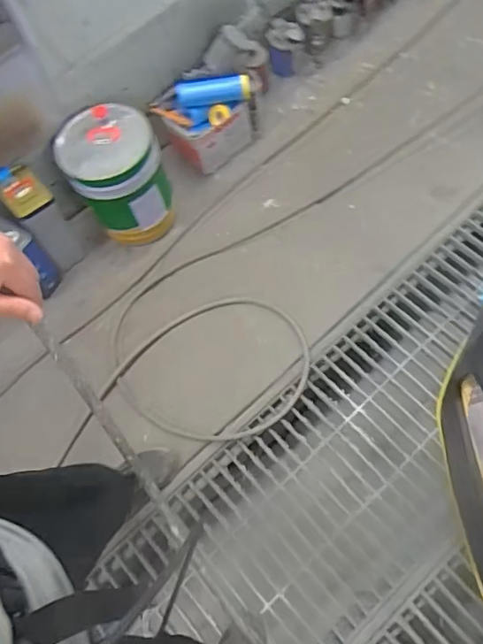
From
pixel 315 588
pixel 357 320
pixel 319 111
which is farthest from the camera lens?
pixel 319 111

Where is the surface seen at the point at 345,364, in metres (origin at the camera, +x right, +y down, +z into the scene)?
(0.307, 0.127, 1.528)

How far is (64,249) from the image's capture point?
173.3 centimetres

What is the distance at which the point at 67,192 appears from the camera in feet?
5.581

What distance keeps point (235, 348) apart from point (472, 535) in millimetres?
808

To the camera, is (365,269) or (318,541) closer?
(318,541)

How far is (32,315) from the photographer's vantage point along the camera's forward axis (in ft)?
1.794

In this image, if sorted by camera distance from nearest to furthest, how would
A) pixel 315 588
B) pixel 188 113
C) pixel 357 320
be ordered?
pixel 315 588, pixel 357 320, pixel 188 113

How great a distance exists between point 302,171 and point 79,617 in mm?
1585

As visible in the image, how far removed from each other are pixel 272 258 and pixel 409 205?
47.8 centimetres

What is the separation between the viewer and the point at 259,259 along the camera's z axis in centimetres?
171.2

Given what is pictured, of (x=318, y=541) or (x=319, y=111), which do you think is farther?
(x=319, y=111)

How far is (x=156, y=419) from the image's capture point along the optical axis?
1.490 meters

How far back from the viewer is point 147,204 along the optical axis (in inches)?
64.48

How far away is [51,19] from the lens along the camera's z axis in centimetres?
129.7

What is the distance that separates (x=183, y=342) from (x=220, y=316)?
0.465ft

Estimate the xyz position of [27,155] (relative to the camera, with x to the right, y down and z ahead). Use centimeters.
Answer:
(-67.0, -52.3, 162.4)

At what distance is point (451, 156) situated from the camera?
1.741 meters

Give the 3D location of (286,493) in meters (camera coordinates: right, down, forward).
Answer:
(0.122, 0.469, 1.418)

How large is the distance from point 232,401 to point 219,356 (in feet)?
0.480

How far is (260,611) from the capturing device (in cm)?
131.8

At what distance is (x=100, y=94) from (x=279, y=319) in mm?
919
